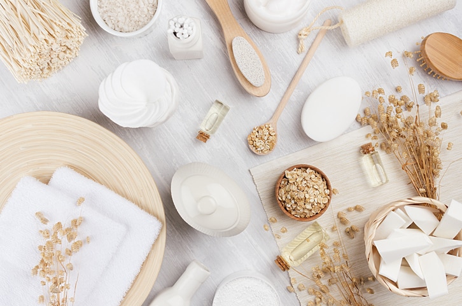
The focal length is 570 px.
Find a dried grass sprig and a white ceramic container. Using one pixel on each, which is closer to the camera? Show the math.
Dried grass sprig: at (410, 135), depth ≈ 70.5 cm
White ceramic container: at (210, 200), depth ≈ 64.0 cm
Depths: 64.0 < 70.5
Answer: white ceramic container
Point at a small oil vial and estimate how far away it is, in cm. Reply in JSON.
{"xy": [301, 247], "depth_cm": 71.0}
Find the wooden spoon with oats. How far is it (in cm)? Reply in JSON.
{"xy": [268, 130], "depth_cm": 70.5}
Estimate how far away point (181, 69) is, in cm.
71.7
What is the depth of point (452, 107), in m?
0.720
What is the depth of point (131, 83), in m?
0.615
